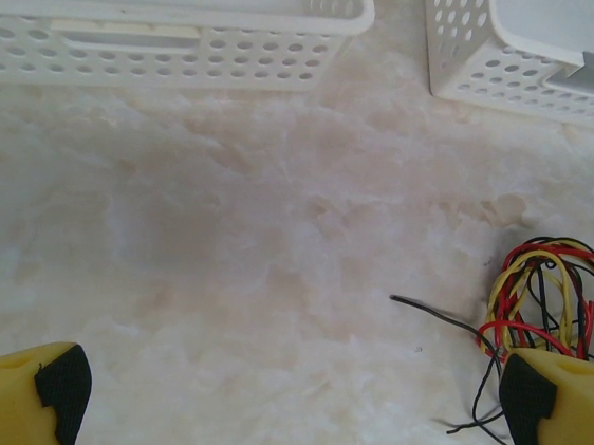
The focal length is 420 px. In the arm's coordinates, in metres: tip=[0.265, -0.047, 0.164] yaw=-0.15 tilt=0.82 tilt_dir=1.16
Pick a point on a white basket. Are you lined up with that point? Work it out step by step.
White basket: at (259, 23)
Where the gripper would land if lowered vertically: (221, 360)
Gap right in the image ≈ -0.001 m
Gap up in the image ≈ 0.158 m
Image right, in the arm's axes = (cos(yaw), sin(yaw)) = (cos(-0.15), sin(-0.15)) = (0.989, -0.149)
Image up, in the arm's axes = (-sin(yaw), cos(yaw)) = (0.149, 0.989)
Move = gap right · image right + gap up · image up = -0.001 · (0.989, -0.149) + 0.158 · (0.149, 0.989) = (0.023, 0.156) m
Goal = tip + move = (0.265, -0.047) + (0.023, 0.156) = (0.288, 0.109) m
Distance to move = √(0.023² + 0.156²) = 0.158 m
Lined up (within 0.02 m)? 0.158 ≥ 0.02, so no
